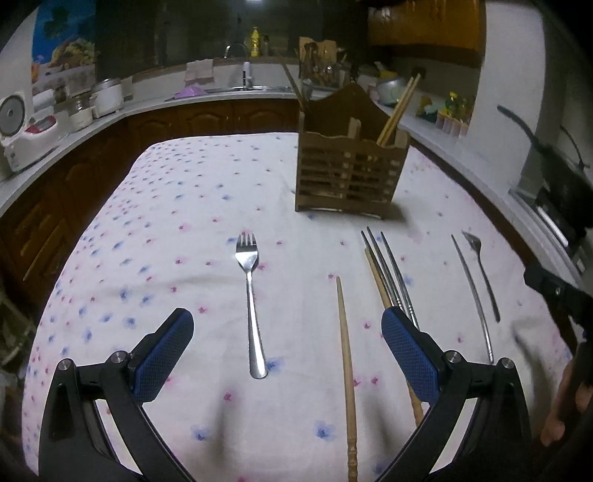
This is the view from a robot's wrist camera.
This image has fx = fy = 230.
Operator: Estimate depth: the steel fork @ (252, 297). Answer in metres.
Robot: 0.217m, roughly.
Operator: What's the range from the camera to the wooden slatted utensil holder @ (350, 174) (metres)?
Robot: About 0.282m from the camera.
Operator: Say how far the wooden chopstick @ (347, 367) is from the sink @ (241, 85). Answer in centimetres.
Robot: I'd say 182.2cm.
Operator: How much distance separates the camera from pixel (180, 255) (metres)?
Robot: Around 0.249m.
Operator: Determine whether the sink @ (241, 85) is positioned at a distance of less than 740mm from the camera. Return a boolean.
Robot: False
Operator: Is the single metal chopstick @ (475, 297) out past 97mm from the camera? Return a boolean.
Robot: True
